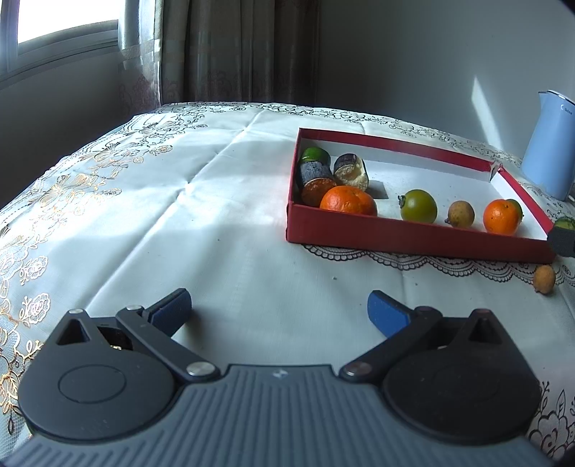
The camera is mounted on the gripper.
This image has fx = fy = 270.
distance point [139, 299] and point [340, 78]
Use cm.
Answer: approx. 127.9 cm
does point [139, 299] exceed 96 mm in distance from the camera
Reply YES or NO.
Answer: YES
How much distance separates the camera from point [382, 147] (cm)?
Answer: approx. 32.6 cm
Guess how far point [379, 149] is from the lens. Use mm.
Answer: approx. 327 mm
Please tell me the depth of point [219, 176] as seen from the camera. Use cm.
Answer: approx. 27.9 cm
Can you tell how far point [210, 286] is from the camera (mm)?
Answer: approx. 163 mm
